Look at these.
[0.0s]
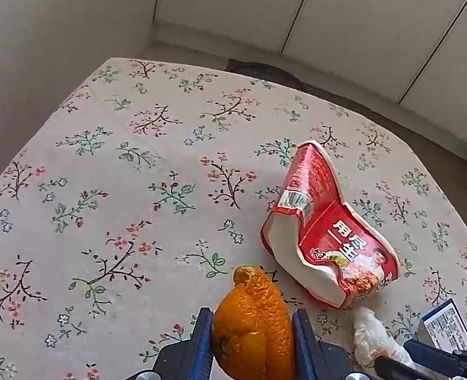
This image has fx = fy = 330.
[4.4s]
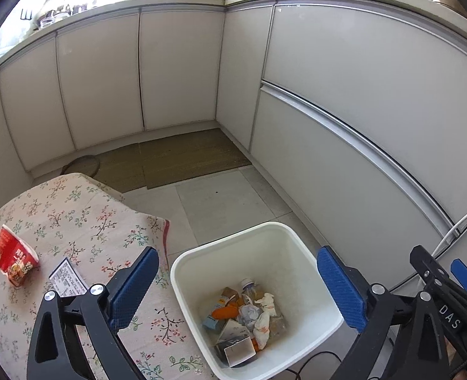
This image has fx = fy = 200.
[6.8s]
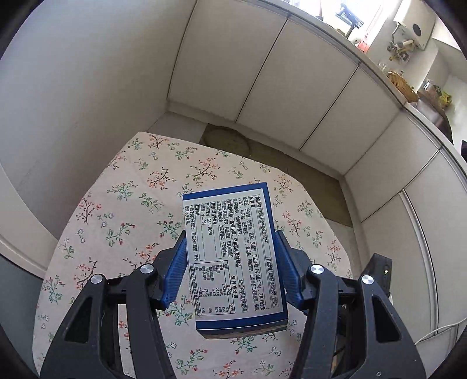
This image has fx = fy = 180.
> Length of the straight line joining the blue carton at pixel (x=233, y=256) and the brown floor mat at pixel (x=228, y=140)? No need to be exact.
About 35 in, straight-line.
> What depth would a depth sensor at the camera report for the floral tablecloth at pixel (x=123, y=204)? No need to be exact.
The floral tablecloth at pixel (x=123, y=204) sits about 10 in away.
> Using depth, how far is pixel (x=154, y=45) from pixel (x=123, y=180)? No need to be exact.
My estimate is 21 in.
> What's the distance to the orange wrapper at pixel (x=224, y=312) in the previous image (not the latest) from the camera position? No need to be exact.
The depth is 16 in.
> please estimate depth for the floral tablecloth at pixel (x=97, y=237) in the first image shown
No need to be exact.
It's about 10 in away.
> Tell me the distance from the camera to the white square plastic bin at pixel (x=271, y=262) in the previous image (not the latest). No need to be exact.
About 16 in.
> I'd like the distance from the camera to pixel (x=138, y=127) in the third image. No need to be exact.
Depth: 26 in.
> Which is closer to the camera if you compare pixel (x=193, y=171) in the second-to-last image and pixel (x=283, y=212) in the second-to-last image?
Looks like pixel (x=283, y=212) in the second-to-last image.
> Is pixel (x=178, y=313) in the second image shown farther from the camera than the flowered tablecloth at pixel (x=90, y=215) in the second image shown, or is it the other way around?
I'd go with the flowered tablecloth at pixel (x=90, y=215) in the second image shown.
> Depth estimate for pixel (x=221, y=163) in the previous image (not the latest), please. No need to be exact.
I'd say 36 in.
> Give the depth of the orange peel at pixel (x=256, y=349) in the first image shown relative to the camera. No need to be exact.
It's about 4 in away.
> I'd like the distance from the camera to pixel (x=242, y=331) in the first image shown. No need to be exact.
4 in, roughly.
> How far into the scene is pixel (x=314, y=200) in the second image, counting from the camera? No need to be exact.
Pixel (x=314, y=200) in the second image sits about 22 in away.
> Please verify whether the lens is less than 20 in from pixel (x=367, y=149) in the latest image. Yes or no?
no
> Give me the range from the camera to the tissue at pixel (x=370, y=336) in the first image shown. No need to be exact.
The depth is 9 in.
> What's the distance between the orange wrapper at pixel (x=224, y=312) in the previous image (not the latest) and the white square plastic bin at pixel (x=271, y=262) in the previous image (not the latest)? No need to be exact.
My estimate is 7 in.
